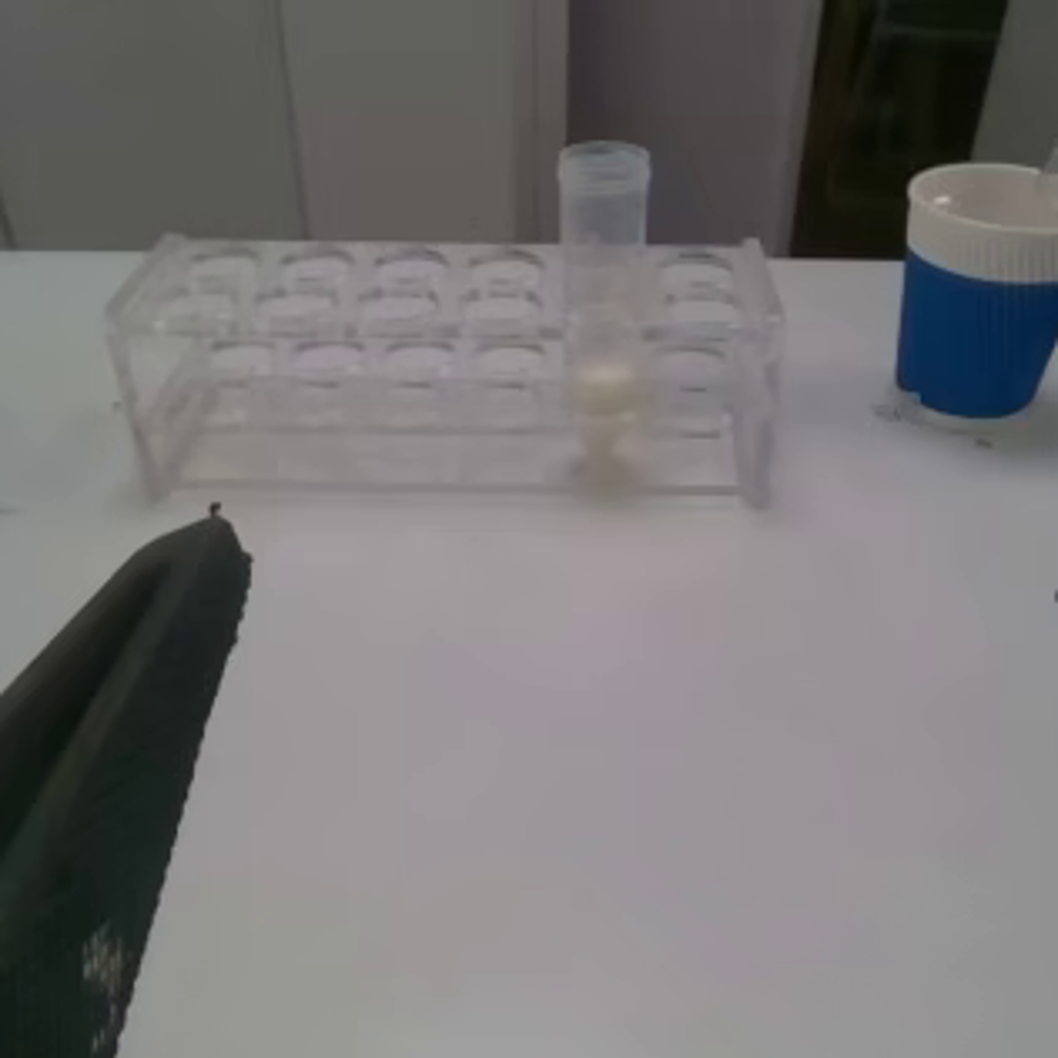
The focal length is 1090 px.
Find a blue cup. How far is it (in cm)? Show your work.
Position in the image: (1009, 222)
Edges: (996, 420), (1013, 166)
Size in pixels = √((1013 - 996)² + (420 - 166)²) = 255 px
Physical size ≈ 10.4 cm
Distance from the camera = focal length · physical size / size in pixels = 1090 · 10.4 / 255 = 44.5 cm
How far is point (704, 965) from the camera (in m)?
0.26
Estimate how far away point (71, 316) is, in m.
0.54
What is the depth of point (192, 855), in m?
0.29
